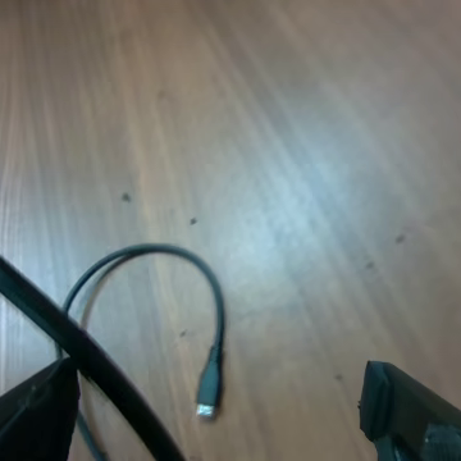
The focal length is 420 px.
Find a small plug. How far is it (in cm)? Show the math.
Position in the image: (209, 395)
Edges: (204, 418), (218, 349)
Span in pixels = √((218 - 204)² + (418 - 349)²) = 70 px
Physical span ≈ 4.5 cm
Distance from the camera = focal length · physical span / span in pixels = 420 · 4.5 / 70 = 27.0 cm
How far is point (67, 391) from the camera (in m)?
0.09
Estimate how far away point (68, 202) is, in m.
0.39
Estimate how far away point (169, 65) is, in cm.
43.7
